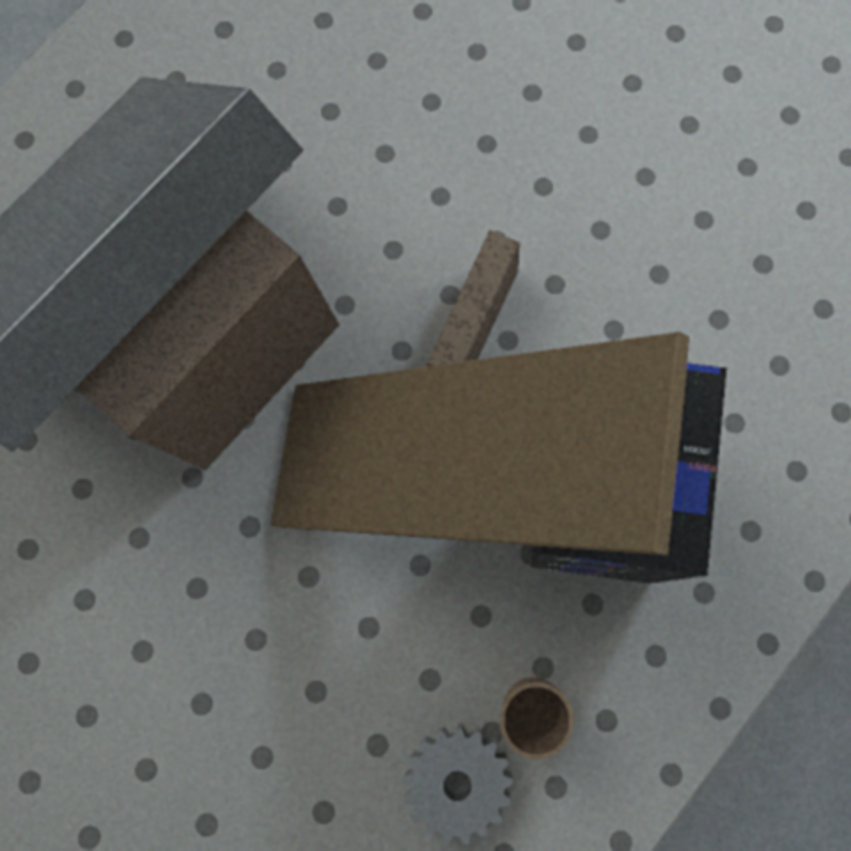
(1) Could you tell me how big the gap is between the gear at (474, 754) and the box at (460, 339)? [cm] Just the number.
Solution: 16.4
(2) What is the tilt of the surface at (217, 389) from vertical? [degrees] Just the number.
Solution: 0
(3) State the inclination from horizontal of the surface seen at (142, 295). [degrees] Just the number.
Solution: 45
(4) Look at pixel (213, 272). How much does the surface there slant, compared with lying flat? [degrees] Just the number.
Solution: 0
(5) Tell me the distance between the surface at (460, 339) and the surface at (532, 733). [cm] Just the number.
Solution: 19.4
